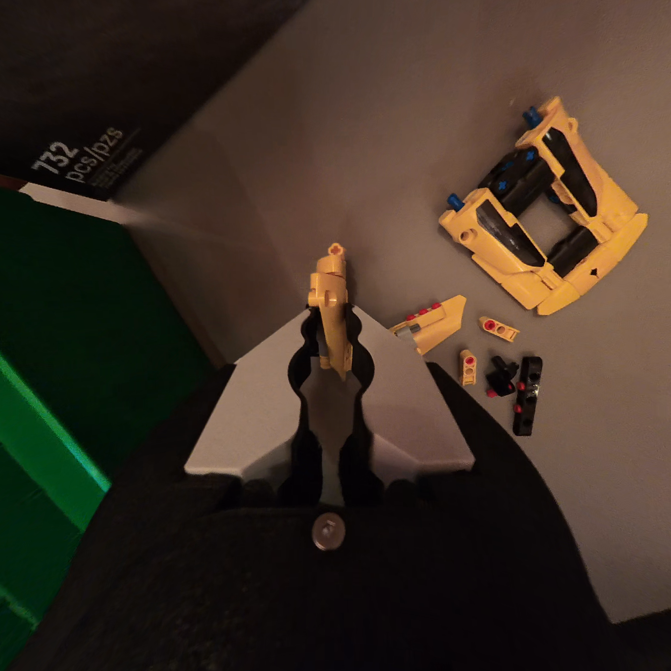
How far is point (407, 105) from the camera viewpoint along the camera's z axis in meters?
0.14

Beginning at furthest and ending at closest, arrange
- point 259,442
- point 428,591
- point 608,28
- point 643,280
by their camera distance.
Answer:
point 643,280 > point 608,28 > point 259,442 > point 428,591

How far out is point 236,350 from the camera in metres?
0.19

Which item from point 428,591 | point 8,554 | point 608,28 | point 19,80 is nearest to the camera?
point 428,591

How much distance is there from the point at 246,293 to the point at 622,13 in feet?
0.75

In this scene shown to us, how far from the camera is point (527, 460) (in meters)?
0.07

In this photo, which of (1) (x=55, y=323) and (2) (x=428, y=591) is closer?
(2) (x=428, y=591)

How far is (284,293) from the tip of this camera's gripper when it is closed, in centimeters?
4.1

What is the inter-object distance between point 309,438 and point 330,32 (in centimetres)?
22.9

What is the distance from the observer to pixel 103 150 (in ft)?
0.43

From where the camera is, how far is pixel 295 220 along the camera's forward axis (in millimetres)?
163

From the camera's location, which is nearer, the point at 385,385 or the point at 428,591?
the point at 428,591

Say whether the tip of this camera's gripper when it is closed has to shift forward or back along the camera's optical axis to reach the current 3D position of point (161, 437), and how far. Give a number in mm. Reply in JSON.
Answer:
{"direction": "back", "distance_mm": 83}

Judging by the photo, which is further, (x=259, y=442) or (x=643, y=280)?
(x=643, y=280)

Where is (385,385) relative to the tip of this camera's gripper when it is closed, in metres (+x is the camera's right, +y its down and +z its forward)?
(0.015, 0.030, -0.067)

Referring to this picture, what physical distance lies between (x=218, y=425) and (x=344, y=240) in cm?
12.6

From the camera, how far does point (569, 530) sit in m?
0.05

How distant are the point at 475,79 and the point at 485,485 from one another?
18.2 centimetres

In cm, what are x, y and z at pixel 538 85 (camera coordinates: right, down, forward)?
(10.0, -12.4, 13.9)

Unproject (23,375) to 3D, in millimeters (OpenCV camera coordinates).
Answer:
(-92, 12, 83)

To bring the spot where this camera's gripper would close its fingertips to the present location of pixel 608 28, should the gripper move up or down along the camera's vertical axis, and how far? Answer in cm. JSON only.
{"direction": "up", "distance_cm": 12.9}

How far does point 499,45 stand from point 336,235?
0.12 m

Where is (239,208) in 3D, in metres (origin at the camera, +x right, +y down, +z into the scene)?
(-0.056, -0.073, 0.163)

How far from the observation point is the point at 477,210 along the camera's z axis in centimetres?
14.0

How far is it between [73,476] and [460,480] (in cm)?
29.7

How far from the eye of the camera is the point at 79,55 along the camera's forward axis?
0.10 meters

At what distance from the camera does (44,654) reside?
0.04m
